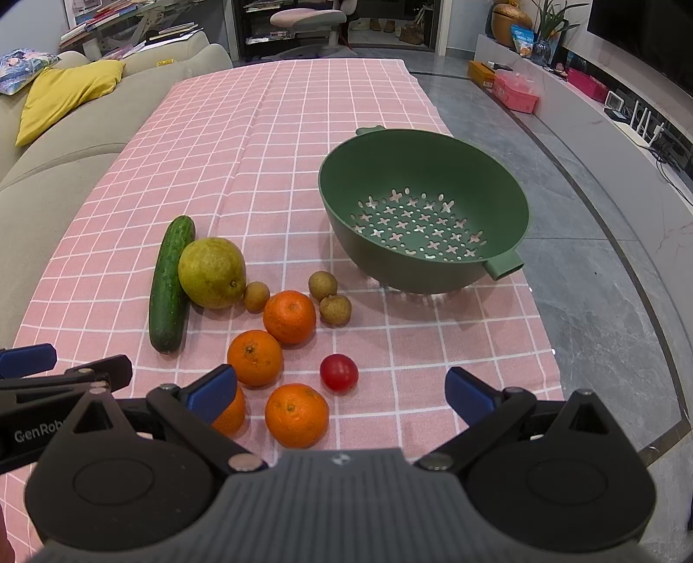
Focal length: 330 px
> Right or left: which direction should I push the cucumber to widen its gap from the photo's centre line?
Left
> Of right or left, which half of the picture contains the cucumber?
Left
